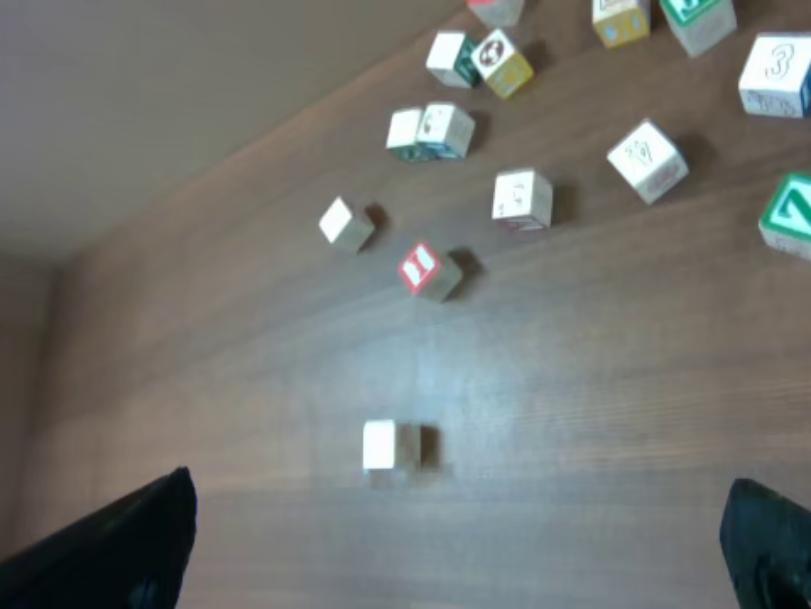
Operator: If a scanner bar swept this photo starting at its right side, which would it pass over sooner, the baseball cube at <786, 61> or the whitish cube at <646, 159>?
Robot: the baseball cube
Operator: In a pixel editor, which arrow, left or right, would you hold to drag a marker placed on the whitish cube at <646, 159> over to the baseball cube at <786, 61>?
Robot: right
